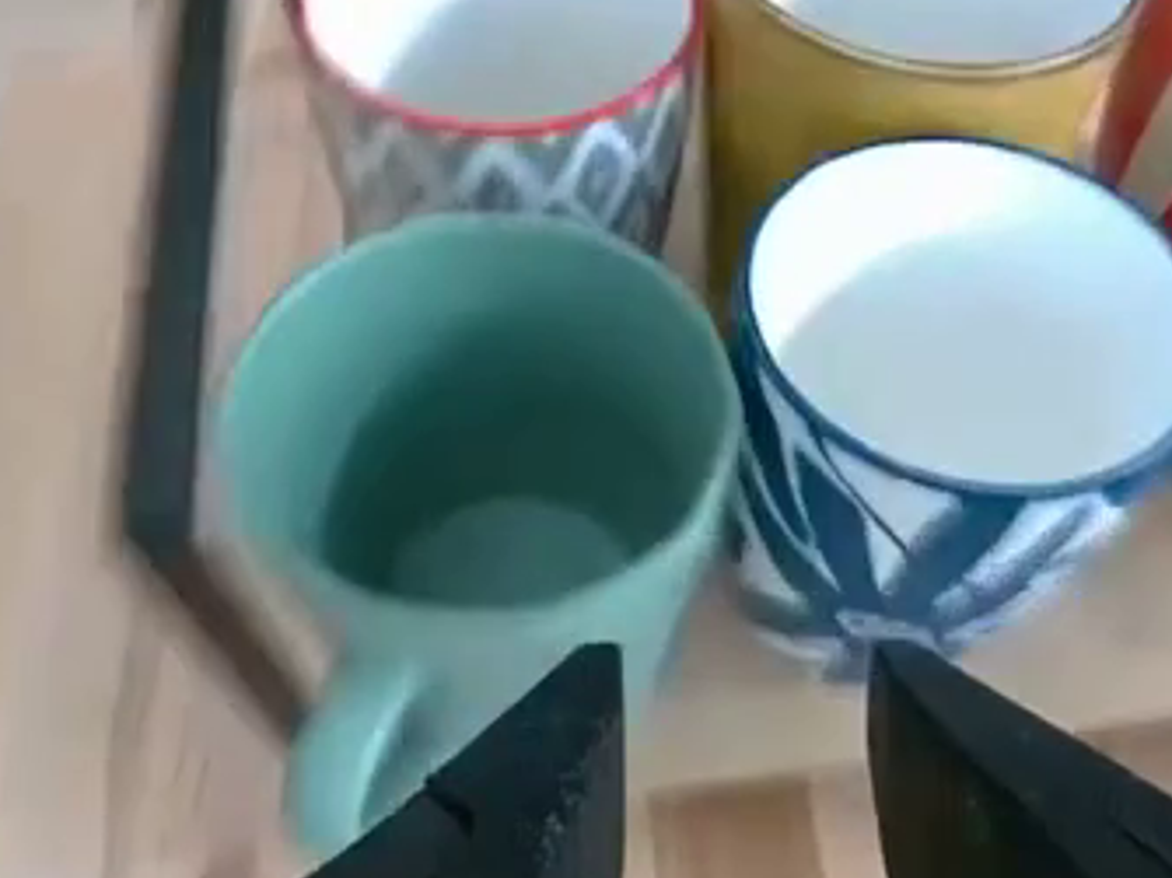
<question>Would the blue-flowered mug at (970,452) make it through a 2.5 in-wide passage?</question>
<answer>no</answer>
<question>Which of the blue-flowered mug at (970,452) and the teal mug at (481,421) is at the front, depth-wise?</question>
<answer>the blue-flowered mug</answer>
<question>Not the pixel distance, the real one: how far is the blue-flowered mug at (970,452) from the teal mug at (481,421), in inches?</question>
<answer>roughly 4.3 in</answer>
